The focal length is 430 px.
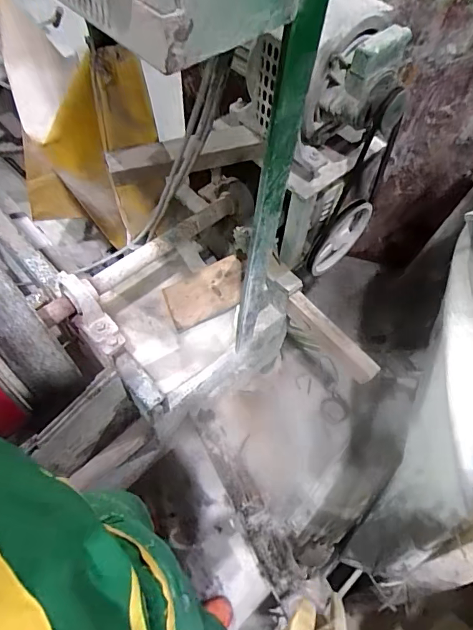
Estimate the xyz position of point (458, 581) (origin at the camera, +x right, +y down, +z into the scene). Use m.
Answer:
(0.336, 0.405, 0.650)

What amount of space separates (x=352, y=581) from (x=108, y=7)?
1.057m

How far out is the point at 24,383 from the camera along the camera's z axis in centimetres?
69.8

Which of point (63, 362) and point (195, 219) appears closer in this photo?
point (63, 362)

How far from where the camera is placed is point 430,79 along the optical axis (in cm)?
101.3

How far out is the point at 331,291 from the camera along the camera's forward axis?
5.437 feet

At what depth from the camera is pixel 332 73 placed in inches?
28.56

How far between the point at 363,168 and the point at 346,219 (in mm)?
130

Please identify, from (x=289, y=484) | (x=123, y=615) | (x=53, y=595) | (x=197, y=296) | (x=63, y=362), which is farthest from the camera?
(x=289, y=484)

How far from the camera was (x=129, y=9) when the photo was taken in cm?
34.2

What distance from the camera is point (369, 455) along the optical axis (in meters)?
1.217

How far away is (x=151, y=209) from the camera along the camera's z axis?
3.178ft

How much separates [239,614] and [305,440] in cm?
48.6

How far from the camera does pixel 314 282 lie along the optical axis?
160.4 cm

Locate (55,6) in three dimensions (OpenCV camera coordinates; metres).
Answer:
(-0.499, -0.853, 1.185)

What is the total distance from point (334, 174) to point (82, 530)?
793 mm

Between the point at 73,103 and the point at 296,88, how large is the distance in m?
0.533

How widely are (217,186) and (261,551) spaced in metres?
0.818

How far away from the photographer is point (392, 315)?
1.668 m

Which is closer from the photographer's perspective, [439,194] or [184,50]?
[184,50]

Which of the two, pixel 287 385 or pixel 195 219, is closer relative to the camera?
pixel 195 219

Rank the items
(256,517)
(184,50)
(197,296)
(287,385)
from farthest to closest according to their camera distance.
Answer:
(287,385)
(197,296)
(256,517)
(184,50)

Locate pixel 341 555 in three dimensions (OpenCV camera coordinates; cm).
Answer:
(23.9, 55.1, 98.2)
